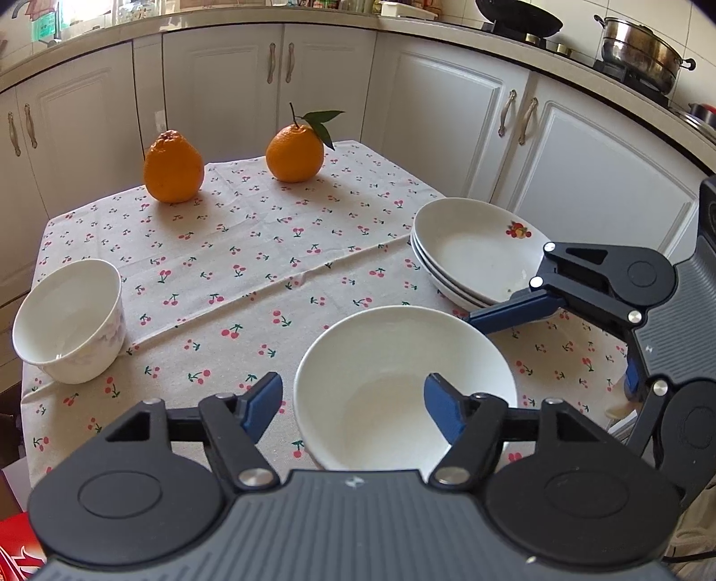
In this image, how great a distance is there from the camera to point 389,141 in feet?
3.826

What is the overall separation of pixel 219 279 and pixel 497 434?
28.1cm

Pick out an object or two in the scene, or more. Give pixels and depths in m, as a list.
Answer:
- flowered white bowl [70,320]: 0.216 m
- cherry-print tablecloth [251,268]: 0.313 m

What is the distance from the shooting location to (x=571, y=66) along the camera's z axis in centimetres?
49.4

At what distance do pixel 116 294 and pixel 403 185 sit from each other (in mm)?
415

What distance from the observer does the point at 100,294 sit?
0.223m

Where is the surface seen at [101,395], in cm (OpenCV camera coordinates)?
(-19.3, 7.2, 19.3)

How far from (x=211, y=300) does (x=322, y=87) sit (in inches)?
41.92

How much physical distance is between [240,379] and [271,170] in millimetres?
313

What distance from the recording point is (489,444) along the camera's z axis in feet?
0.229

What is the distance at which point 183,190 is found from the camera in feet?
1.183

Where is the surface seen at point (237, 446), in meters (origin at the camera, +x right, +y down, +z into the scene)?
(-0.028, 0.035, 0.072)

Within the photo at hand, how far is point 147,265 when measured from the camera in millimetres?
295

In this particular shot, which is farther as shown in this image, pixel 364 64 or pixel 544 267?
pixel 364 64

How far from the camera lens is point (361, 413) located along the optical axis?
168mm

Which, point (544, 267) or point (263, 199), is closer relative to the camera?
point (544, 267)

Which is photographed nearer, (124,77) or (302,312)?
(302,312)

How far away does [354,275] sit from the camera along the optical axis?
12.81 inches
